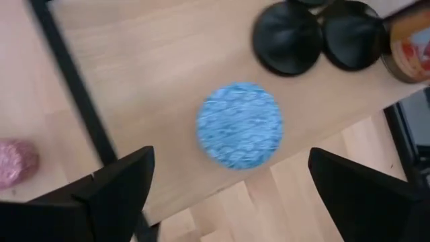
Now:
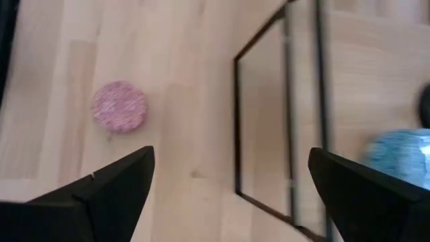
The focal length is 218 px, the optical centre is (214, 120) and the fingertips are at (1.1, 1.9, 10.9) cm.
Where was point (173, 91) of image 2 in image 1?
[53, 122]
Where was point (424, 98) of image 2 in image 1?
[255, 31]
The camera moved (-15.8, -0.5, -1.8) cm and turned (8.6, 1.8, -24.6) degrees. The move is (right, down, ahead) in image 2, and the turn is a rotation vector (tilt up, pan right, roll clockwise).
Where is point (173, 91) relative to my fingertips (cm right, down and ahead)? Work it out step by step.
Same point in image 1: (53, 122)
Lens distortion: small
Corrected for the turn = (53, 122) rotated by (-8.6, -1.8, 24.6) degrees = (51, 84)
Shift in x = 51 − 173 = -122 px
Pixels from centre = 51 − 214 = -163 px
Depth = (focal length × move right − pixels from centre × move ahead) ÷ shift = (218 × (-15.8) − (-163) × (-1.8)) ÷ (-122) = (-3444.4 − 293.4) ÷ (-122) = -3737.8 ÷ (-122) = 30.6 cm
Right of the camera = (x − centre x) × depth ÷ focal length = (173 − 214) × 30.6 ÷ 218 = -5.8 cm
Down from the camera = (y − centre y) × depth ÷ focal length = (91 − 120) × 30.6 ÷ 218 = -4.1 cm
Offset = (right, down, depth) − fingertips = (-5.8, -4.1, 30.6) − (1.1, 1.9, 10.9) = (-6.9, -6.0, 19.7) cm
If I closed now, would that point be between the fingertips? no
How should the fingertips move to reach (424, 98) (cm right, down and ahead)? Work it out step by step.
Same point in image 1: (255, 31)
Lens distortion: small
Corrected for the turn = (255, 31) rotated by (-8.6, -1.8, 24.6) degrees = (272, 89)
Shift in x = 272 − 424 = -152 px
Pixels from centre = 272 − 214 = 58 px
Depth = (focal length × move right − pixels from centre × move ahead) ÷ shift = (218 × (-15.8) − 58 × (-1.8)) ÷ (-152) = (-3444.4 − (-104.4)) ÷ (-152) = -3340 ÷ (-152) = 22.0 cm
Right of the camera ≈ 21.4 cm
Down from the camera ≈ -2.3 cm
Offset = (right, down, depth) − fingertips = (21.4, -2.3, 22.0) − (1.1, 1.9, 10.9) = (20.3, -4.2, 11.1) cm
If I closed now, would that point be between the fingertips? no
